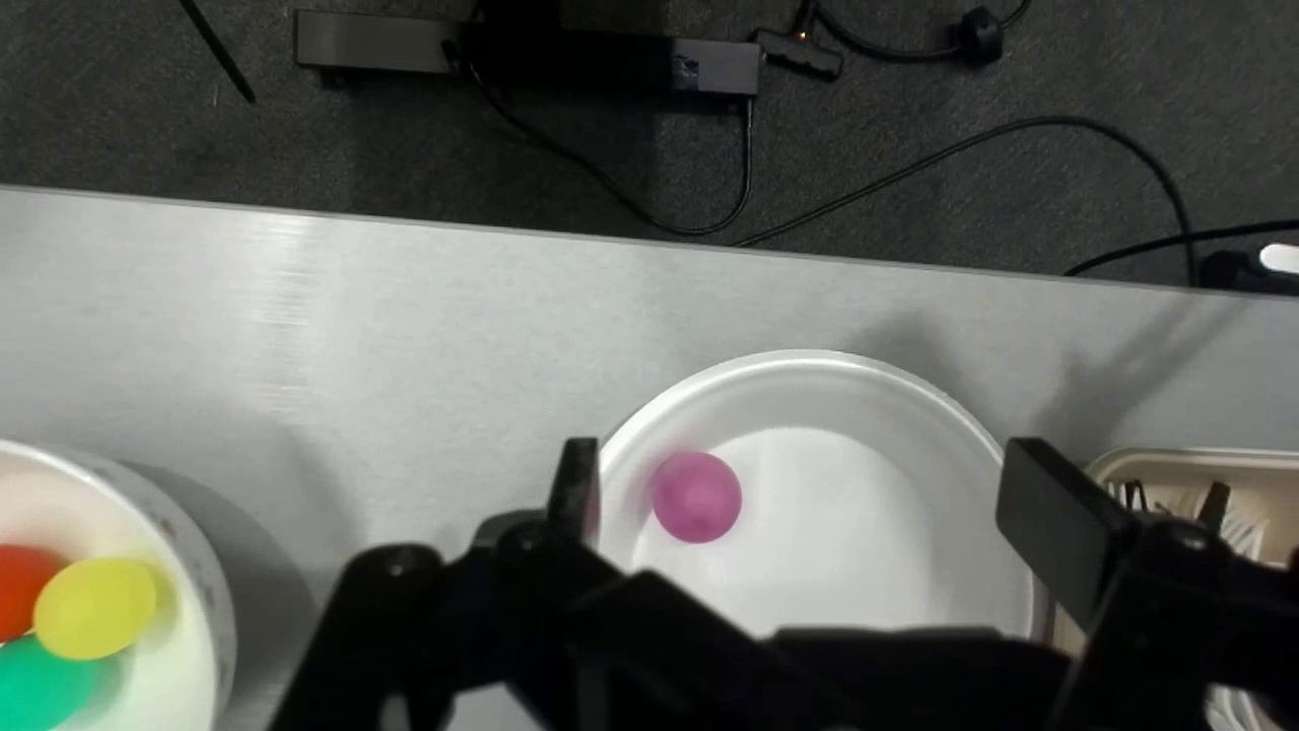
Planning a pinch grasp on the ball: how wide is it?
Answer: 4.1cm.
